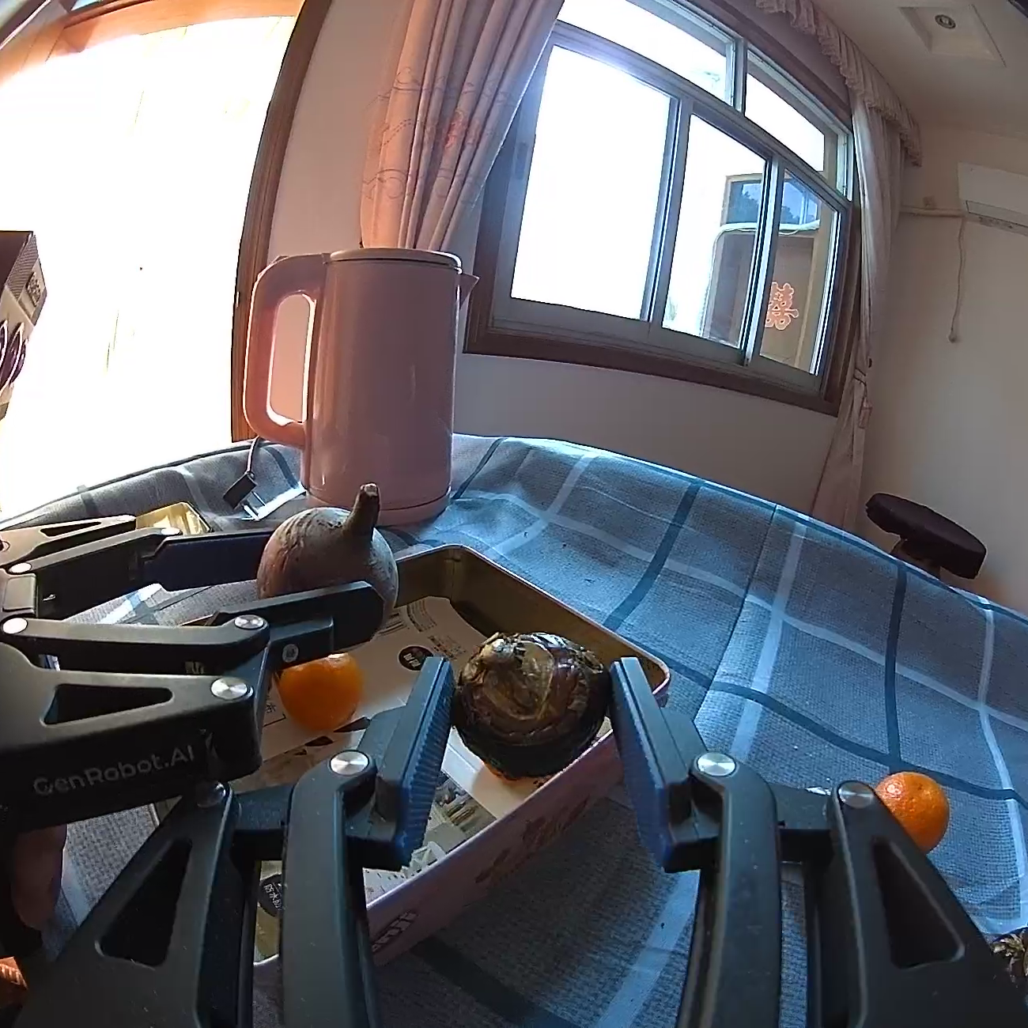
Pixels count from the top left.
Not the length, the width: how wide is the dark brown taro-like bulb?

around 3.6 centimetres

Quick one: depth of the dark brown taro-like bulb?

around 10.8 centimetres

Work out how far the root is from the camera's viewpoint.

around 14.0 centimetres

